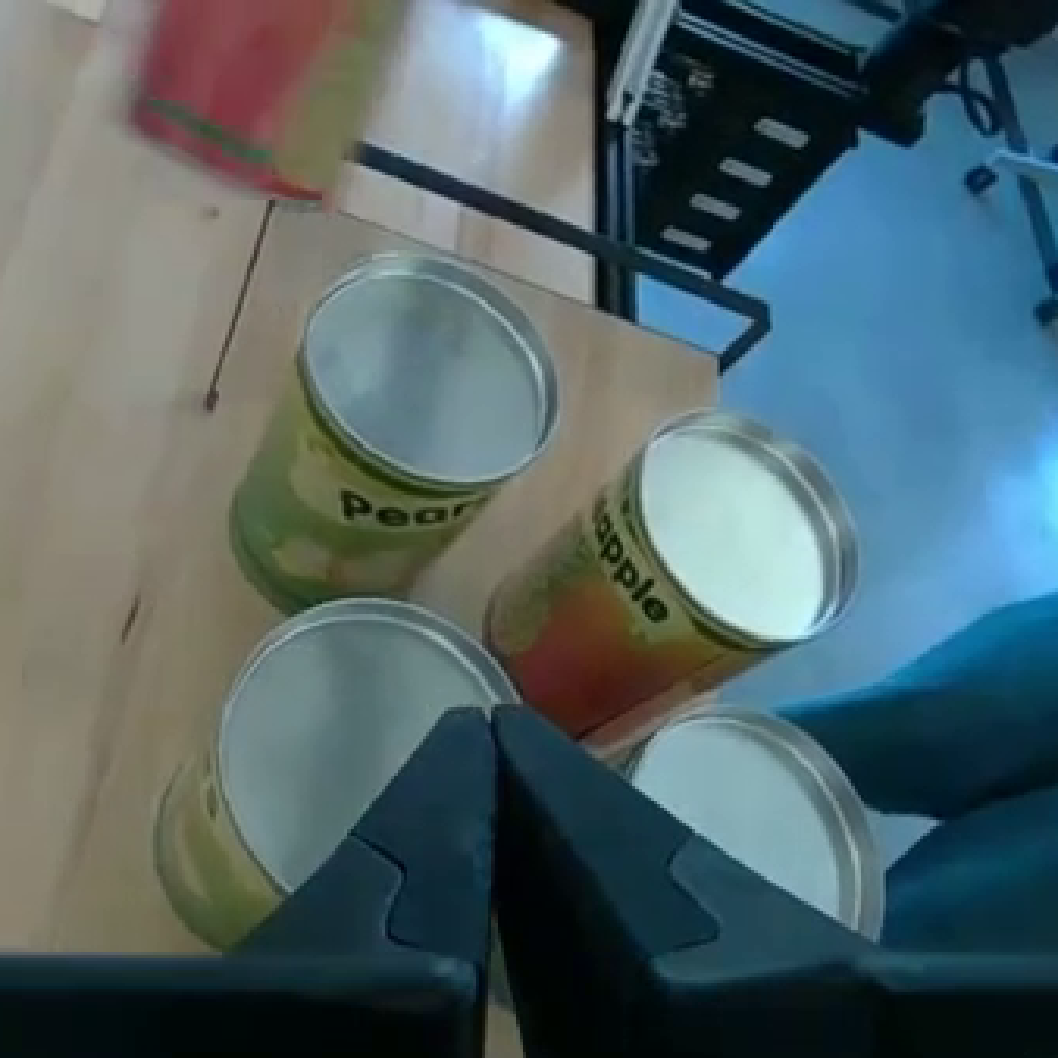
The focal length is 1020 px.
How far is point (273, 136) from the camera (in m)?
0.270
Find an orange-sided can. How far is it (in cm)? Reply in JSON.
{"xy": [264, 67], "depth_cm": 26.1}
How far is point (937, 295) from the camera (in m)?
2.121
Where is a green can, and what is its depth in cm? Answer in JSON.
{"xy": [417, 411], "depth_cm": 24.9}
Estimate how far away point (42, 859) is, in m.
0.404
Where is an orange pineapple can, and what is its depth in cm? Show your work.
Position in the image: (696, 574)
Opposite edges: (593, 501), (752, 666)
Span in pixels = √((752 - 593)² + (666 - 501)²) = 229 px
True span ≈ 5.8 cm
Distance from the camera = focal length · true span / span in pixels = 1020 · 5.8 / 229 = 25.8 cm
